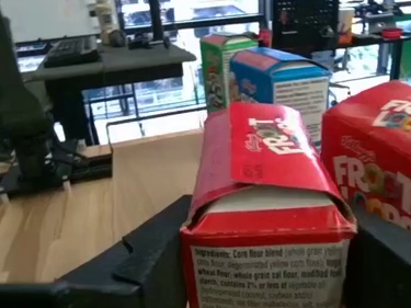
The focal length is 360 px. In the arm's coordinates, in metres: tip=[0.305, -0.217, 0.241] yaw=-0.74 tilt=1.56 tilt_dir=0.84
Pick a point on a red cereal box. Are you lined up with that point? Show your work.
Red cereal box: at (266, 213)
Spot straight below the gripper: (265, 207)
Offset right in the image ≈ -0.002 m
Offset up in the image ≈ -0.025 m
Image right, in the arm's axes = (cos(yaw), sin(yaw)) = (cos(-0.74), sin(-0.74)) = (0.738, -0.674)
Image up, in the arm's axes = (-sin(yaw), cos(yaw)) = (0.674, 0.738)
Move = offset right × image right + offset up × image up = -0.002 × (0.738, -0.674) + (-0.025) × (0.674, 0.738) = (-0.018, -0.017) m
Goal = tip + move = (0.305, -0.217) + (-0.018, -0.017) = (0.287, -0.234) m
Distance to move = √((-0.018)² + (-0.017)²) = 0.025 m
Lined up (within 0.02 m)? 0.025 ≥ 0.02, so no
